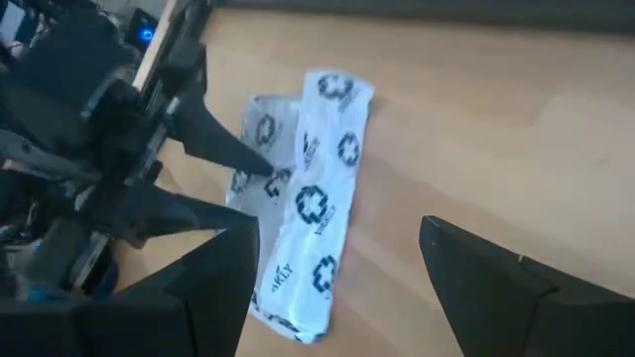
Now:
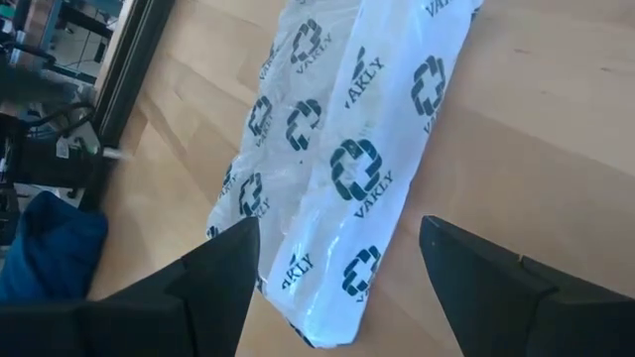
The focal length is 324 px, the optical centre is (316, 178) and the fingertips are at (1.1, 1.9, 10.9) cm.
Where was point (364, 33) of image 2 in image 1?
[306, 123]
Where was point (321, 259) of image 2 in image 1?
[297, 265]
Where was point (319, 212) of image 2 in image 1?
[292, 234]
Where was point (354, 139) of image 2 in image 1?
[309, 185]
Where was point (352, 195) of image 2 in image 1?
[312, 220]
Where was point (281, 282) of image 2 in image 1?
[270, 287]
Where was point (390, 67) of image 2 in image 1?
[323, 143]
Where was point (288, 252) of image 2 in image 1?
[274, 265]
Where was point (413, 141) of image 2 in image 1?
[345, 184]
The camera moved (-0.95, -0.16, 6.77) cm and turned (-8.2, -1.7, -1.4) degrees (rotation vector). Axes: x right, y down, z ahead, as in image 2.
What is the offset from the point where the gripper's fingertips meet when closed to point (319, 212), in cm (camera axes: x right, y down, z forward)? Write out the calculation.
Match in image 1: (292, 234)
Lens distortion: small, but the point shifts too little to triangulate reliably
Depth by eye ≈ 13.6 cm
Right of the camera = (x - centre x) × depth / focal length = (319 - 316) × 13.6 / 324 = 0.1 cm
Down from the camera = (y - centre y) × depth / focal length = (212 - 178) × 13.6 / 324 = 1.4 cm
From the fingertips = (right, down, depth) - fingertips = (0.1, 1.4, 13.6) - (1.1, 1.9, 10.9) = (-1.0, -0.5, 2.7) cm
Between the fingers? no
